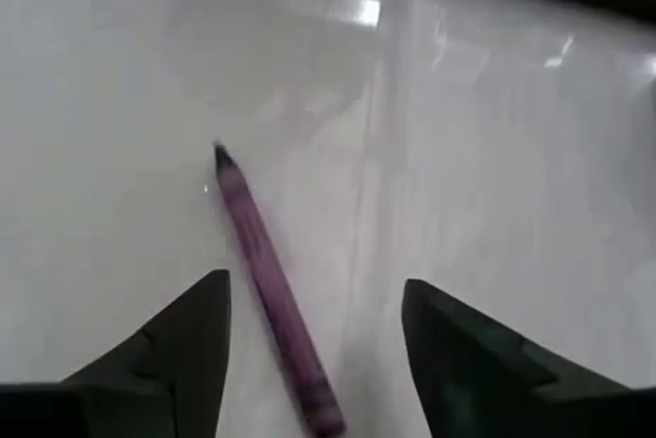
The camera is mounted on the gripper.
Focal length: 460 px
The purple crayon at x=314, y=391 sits one inch from the gripper's fingertips.
